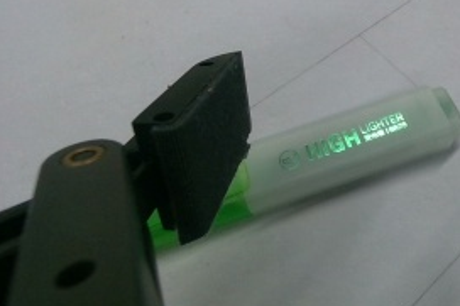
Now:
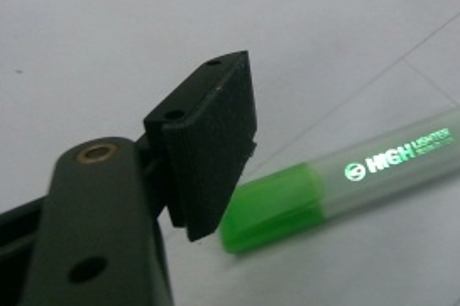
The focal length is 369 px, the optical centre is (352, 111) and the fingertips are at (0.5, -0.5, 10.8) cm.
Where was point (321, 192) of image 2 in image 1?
[247, 183]
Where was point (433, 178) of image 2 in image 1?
[384, 169]
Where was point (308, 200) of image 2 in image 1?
[231, 192]
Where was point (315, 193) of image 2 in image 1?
[242, 184]
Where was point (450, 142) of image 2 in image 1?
[403, 128]
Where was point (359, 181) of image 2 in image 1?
[293, 171]
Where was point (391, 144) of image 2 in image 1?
[335, 129]
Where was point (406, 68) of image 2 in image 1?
[363, 46]
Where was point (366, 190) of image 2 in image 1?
[300, 182]
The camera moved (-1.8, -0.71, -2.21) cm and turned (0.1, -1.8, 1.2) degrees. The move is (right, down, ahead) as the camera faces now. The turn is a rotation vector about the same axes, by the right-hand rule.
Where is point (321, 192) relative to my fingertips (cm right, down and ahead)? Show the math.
Match in image 1: (247, 183)
Lens distortion: small
Corrected for the turn = (247, 183) rotated by (-0.1, 1.8, -1.2) degrees = (261, 185)
Parallax in x = 261 - 321 = -60 px
Pixels from centre = 261 - 352 = -91 px
Depth = (focal length * move right - pixels from centre * move ahead) / parallax = (369 * (-1.8) - (-91) * (-2.21)) / (-60) = (-664.2 - 201.11) / (-60) = -865.31 / (-60) = 14.4 cm
Right of the camera = (x - centre x) * depth / focal length = (321 - 352) * 14.4 / 369 = -1.2 cm
Down from the camera = (y - centre y) * depth / focal length = (192 - 111) * 14.4 / 369 = 3.2 cm
Offset = (right, down, depth) - fingertips = (-1.2, 3.2, 14.4) - (0.5, -0.5, 10.8) = (-1.7, 3.7, 3.6) cm
Between the fingers? no
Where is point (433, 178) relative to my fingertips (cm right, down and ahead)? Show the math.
Match in image 1: (384, 169)
Lens distortion: small
Corrected for the turn = (384, 169) rotated by (-0.1, 1.8, -1.2) degrees = (397, 169)
Parallax in x = 397 - 433 = -36 px
Pixels from centre = 397 - 352 = 45 px
Depth = (focal length * move right - pixels from centre * move ahead) / parallax = (369 * (-1.8) - 45 * (-2.21)) / (-36) = (-664.2 - (-99.45)) / (-36) = -564.75 / (-36) = 15.7 cm
Right of the camera = (x - centre x) * depth / focal length = (433 - 352) * 15.7 / 369 = 3.4 cm
Down from the camera = (y - centre y) * depth / focal length = (178 - 111) * 15.7 / 369 = 2.9 cm
Offset = (right, down, depth) - fingertips = (3.4, 2.9, 15.7) - (0.5, -0.5, 10.8) = (2.9, 3.4, 4.9) cm
Between the fingers? no
